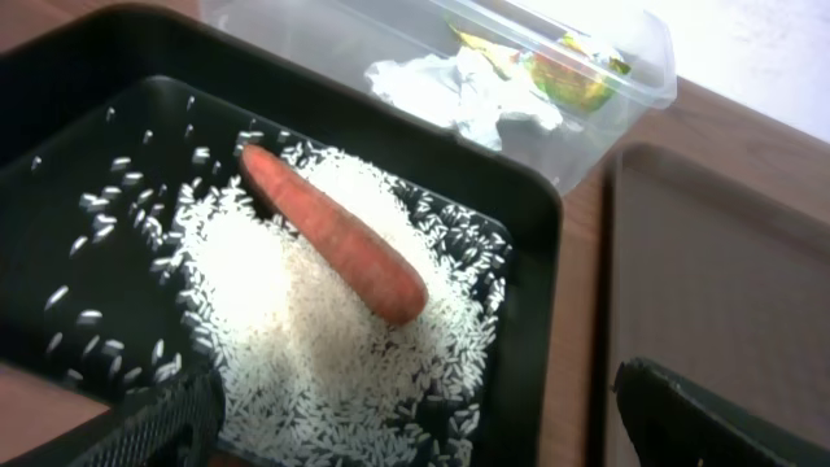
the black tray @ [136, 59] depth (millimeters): 246
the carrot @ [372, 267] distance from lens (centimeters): 18.9
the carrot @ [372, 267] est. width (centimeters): 2.3
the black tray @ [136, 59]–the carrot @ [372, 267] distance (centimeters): 19.6
